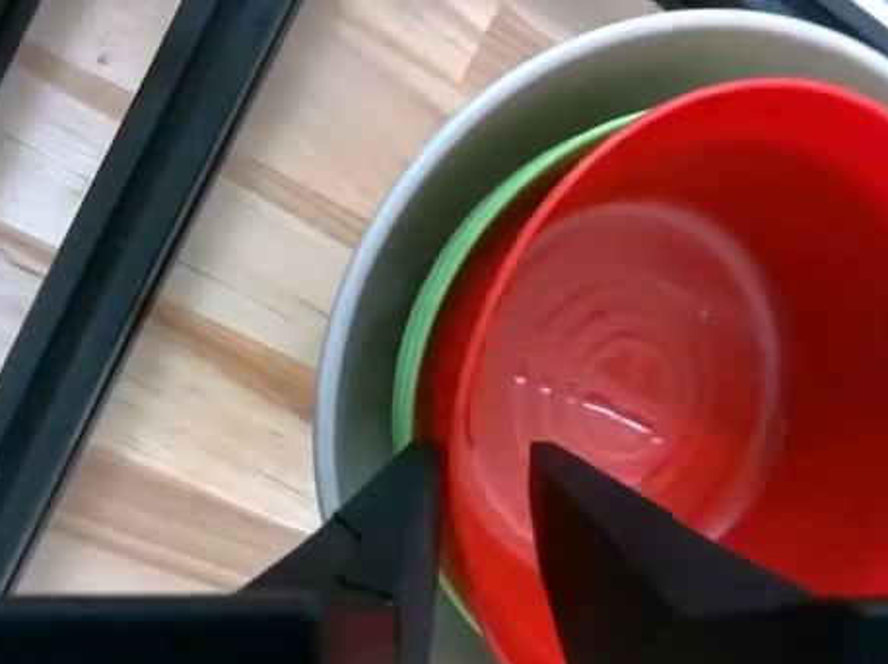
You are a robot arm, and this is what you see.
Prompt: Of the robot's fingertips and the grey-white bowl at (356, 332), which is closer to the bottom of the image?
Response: the robot's fingertips

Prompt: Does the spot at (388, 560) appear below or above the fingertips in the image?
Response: below

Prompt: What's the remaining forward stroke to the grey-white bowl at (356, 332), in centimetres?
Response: 0.9

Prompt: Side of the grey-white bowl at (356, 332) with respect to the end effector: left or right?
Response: left

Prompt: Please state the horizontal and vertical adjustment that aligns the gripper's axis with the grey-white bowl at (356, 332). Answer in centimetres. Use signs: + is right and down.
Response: [-2.3, -2.1]

